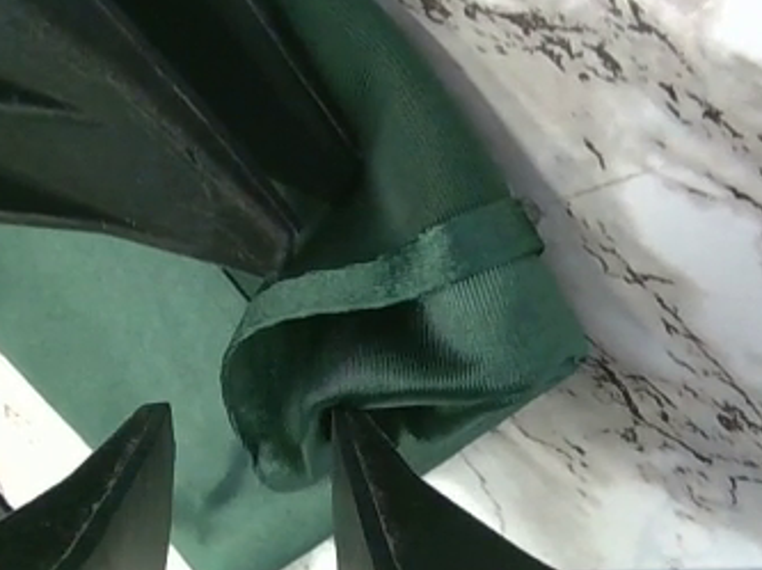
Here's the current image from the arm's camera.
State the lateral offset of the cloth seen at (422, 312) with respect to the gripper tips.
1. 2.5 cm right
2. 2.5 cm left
1. 2.5 cm right
